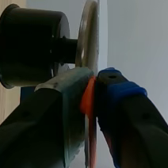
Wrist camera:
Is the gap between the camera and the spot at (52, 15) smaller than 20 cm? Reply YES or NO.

YES.

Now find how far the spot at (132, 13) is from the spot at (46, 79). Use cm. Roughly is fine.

117 cm.

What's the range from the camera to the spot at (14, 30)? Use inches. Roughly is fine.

5 in.

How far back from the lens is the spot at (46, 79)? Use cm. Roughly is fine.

14 cm.

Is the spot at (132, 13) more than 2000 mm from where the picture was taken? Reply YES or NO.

NO.

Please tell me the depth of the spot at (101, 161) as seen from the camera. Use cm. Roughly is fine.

262 cm.

